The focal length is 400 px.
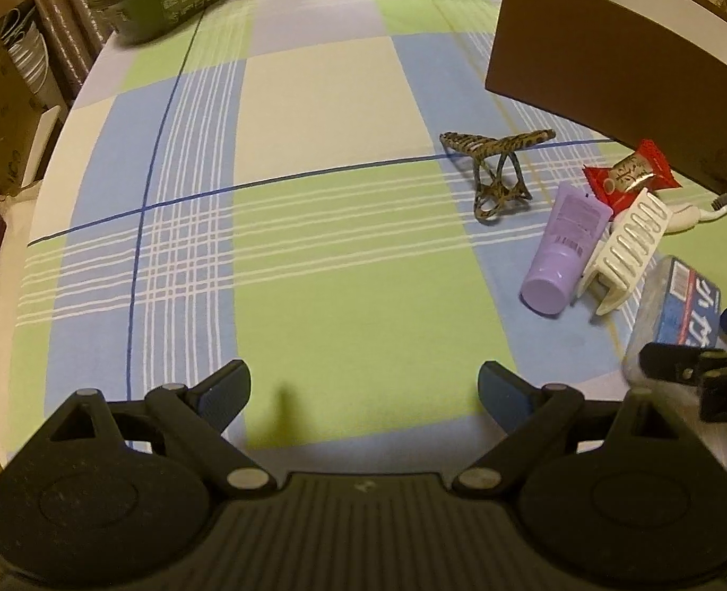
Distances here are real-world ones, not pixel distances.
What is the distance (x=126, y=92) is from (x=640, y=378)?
489 mm

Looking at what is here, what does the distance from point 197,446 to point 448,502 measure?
48 mm

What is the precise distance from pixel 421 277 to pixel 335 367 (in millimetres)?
71

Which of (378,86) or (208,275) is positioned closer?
(208,275)

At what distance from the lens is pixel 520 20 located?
21.9 centimetres

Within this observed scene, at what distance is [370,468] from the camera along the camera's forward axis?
0.597ft

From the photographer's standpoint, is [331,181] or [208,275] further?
[331,181]

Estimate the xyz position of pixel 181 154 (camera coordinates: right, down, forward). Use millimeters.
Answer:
(-143, -108, 272)

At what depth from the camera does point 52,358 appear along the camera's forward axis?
0.205 m

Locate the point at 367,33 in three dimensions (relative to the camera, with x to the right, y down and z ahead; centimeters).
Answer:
(0.4, -26.2, 33.4)

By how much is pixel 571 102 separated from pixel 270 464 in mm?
334

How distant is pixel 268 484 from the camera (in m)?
0.062

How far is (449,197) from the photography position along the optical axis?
250 millimetres

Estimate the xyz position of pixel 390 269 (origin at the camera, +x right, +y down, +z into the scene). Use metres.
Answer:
(0.016, -0.015, 0.229)

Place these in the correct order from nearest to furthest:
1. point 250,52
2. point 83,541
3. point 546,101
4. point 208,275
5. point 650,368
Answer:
point 83,541
point 650,368
point 208,275
point 546,101
point 250,52

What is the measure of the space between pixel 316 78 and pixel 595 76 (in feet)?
0.762

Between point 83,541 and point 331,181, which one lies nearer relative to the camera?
point 83,541

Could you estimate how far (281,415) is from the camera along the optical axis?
0.634 feet

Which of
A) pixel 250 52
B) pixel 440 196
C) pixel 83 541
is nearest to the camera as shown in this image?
pixel 83 541

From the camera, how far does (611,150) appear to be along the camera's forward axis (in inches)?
10.54

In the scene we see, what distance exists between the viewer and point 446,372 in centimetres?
20.2

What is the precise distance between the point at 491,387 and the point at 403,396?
2.89 inches

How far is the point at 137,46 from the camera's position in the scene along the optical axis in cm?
35.3
